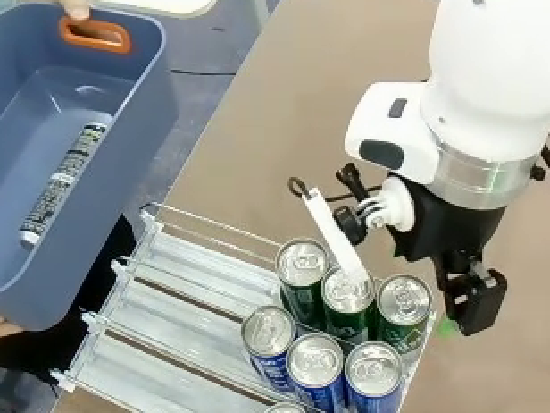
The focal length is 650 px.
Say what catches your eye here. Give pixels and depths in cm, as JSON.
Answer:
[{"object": "dispenser", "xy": [174, 319], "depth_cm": 74.7}]

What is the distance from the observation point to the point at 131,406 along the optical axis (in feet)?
2.29

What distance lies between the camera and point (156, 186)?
79.18 inches

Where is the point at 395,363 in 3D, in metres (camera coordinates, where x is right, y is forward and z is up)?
(0.107, 0.547, -0.136)

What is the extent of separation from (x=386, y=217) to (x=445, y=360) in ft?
1.04

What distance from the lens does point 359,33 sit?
0.95 metres

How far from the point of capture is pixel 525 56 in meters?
0.32

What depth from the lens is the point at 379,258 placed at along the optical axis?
757 millimetres

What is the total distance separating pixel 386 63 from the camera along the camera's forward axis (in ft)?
3.00

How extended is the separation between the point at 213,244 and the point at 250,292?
85 millimetres

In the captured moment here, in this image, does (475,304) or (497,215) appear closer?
(497,215)

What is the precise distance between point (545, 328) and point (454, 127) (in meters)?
0.41

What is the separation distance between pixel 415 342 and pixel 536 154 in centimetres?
28.9

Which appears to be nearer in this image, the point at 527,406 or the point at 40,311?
the point at 40,311

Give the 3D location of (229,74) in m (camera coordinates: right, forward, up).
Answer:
(-0.155, 2.229, 0.467)

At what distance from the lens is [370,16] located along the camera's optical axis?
0.97m

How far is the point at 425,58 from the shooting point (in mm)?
910

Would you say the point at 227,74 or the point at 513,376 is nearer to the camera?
the point at 513,376
